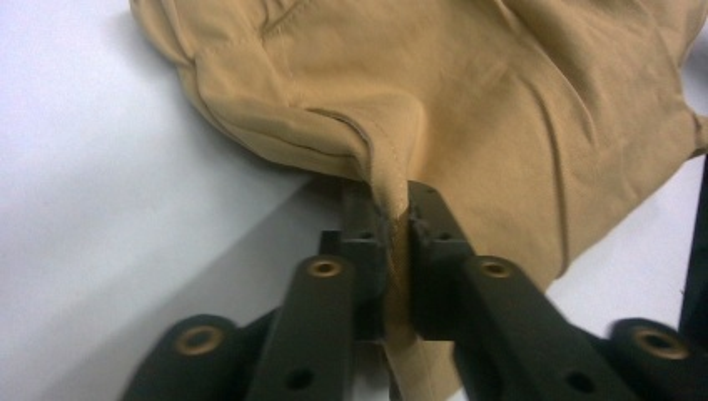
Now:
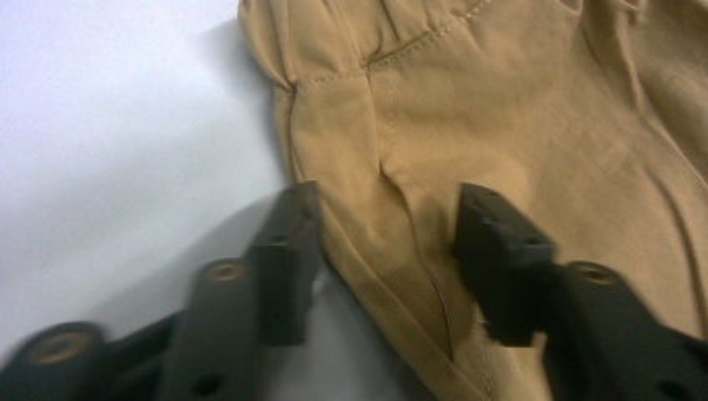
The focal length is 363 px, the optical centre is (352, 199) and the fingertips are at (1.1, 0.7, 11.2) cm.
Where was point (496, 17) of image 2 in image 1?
out of view
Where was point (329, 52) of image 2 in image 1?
[218, 23]
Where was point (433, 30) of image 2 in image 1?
out of view
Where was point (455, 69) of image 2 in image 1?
[336, 21]
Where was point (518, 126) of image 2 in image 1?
[409, 64]
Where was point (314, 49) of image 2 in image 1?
[204, 24]
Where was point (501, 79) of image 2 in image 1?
[381, 23]
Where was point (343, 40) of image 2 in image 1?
[229, 12]
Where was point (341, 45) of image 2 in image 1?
[228, 16]
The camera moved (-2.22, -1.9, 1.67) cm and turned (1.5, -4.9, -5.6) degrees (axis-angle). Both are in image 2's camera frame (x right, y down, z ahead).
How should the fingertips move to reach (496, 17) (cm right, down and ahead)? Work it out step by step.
Match in image 1: out of view, so can't triangulate
Depth ≈ 16.0 cm
Right of the camera = (x − centre x) × depth ÷ focal length = (496 − 352) × 16.0 ÷ 363 = 6.3 cm
Down from the camera = (y − centre y) × depth ÷ focal length = (17 − 199) × 16.0 ÷ 363 = -8.0 cm
Offset = (right, down, depth) − fingertips = (6.3, -8.0, 16.0) − (1.1, 0.7, 11.2) = (5.2, -8.7, 4.8) cm
Between the fingers? no
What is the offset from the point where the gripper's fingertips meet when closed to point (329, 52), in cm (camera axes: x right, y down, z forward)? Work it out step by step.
Match in image 1: (218, 23)
Lens distortion: small
With the camera's turn undone = (218, 23) rotated by (-1.5, 4.9, 5.6) degrees = (270, 29)
Disparity in x = 270 − 329 = -59 px
Pixels from centre = 270 − 352 = -82 px
Depth = (focal length × move right − pixels from centre × move ahead) ÷ disparity = (363 × (-2.22) − (-82) × 1.67) ÷ (-59) = (-805.86 − (-136.94)) ÷ (-59) = -668.92 ÷ (-59) = 11.3 cm
Right of the camera = (x − centre x) × depth ÷ focal length = (329 − 352) × 11.3 ÷ 363 = -0.7 cm
Down from the camera = (y − centre y) × depth ÷ focal length = (52 − 199) × 11.3 ÷ 363 = -4.6 cm
Offset = (right, down, depth) − fingertips = (-0.7, -4.6, 11.3) − (1.1, 0.7, 11.2) = (-1.8, -5.3, 0.1) cm
Between the fingers? no
